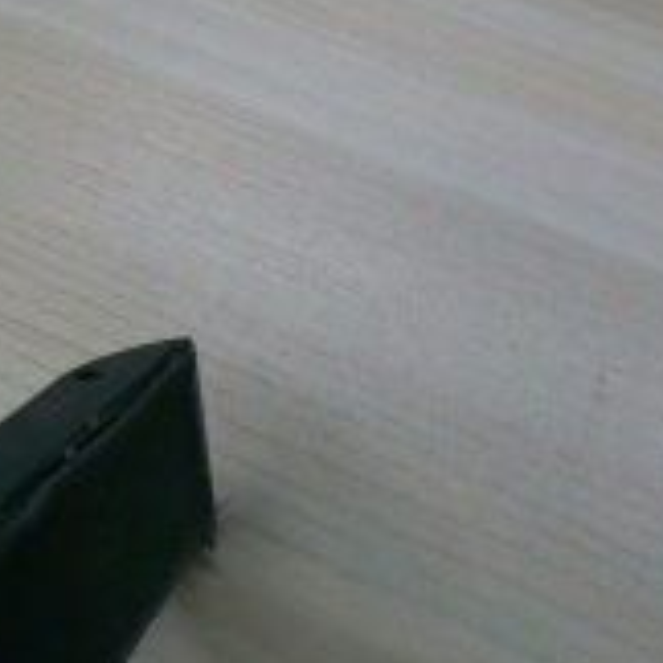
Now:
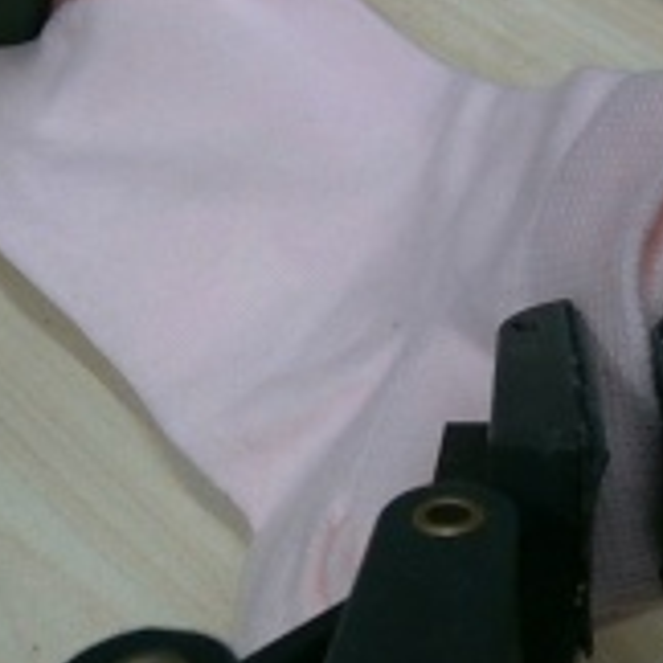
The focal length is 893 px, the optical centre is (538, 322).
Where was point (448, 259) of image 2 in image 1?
out of view
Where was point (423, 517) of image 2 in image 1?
on the gripper
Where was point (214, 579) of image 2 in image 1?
out of view
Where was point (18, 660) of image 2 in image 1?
out of view
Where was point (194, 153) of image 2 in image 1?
out of view
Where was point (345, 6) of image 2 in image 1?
out of view
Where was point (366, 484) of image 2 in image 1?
out of view
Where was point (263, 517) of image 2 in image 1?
out of view
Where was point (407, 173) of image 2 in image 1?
out of view
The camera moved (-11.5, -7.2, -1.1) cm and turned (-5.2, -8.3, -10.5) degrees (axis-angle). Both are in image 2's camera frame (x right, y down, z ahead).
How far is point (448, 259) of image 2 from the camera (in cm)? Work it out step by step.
Match in image 1: out of view, so can't triangulate
Estimated depth ≈ 13.7 cm
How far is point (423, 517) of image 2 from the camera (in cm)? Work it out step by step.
Match in image 1: it moves with the camera, so can't triangulate
Estimated depth ≈ 7.0 cm
